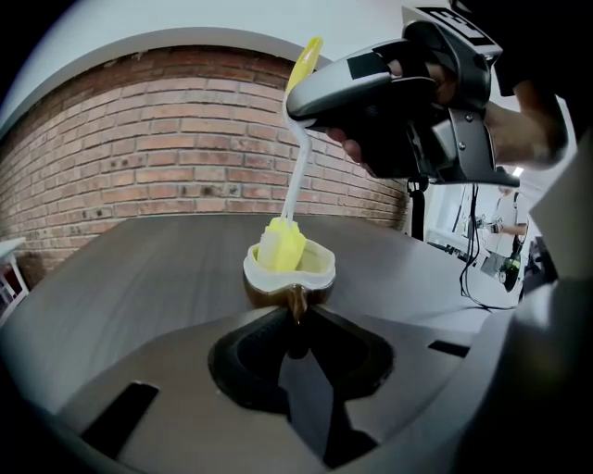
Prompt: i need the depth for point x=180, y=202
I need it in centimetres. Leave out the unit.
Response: 42.0

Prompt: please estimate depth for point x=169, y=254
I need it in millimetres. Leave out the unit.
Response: 211

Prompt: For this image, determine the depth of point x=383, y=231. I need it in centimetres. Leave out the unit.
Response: 56.1

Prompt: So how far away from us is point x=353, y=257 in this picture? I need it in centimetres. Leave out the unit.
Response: 30.0

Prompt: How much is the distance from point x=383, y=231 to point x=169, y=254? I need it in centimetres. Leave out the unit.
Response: 72.0

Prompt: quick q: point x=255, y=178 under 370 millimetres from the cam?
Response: No.

